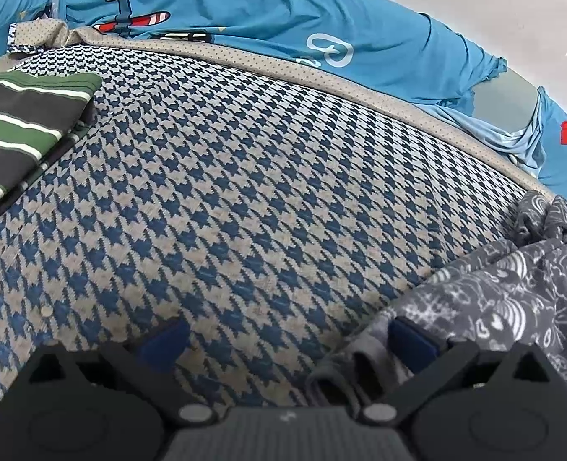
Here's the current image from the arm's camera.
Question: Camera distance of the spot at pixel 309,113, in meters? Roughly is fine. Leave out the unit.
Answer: 0.37

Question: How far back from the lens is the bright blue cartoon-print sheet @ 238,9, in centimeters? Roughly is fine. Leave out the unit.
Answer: 40

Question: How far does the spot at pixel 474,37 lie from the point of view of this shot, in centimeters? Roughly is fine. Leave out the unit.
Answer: 42

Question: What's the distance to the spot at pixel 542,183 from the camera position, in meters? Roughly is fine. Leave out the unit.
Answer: 0.44

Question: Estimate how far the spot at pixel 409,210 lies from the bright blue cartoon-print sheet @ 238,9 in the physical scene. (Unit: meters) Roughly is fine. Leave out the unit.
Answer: 0.40

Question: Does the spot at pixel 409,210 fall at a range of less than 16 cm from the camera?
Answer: no

